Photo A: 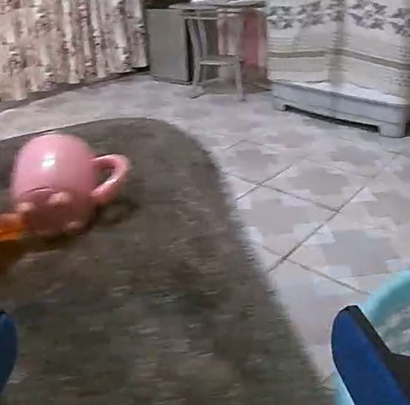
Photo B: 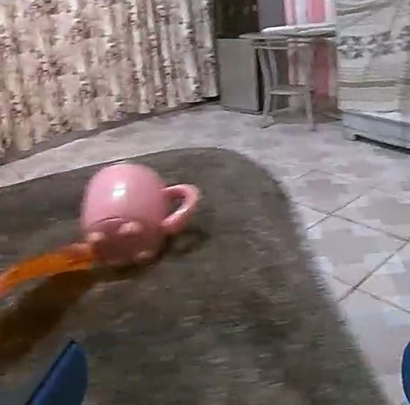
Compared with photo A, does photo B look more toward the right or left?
left
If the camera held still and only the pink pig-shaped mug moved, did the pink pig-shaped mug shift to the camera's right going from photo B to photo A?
no
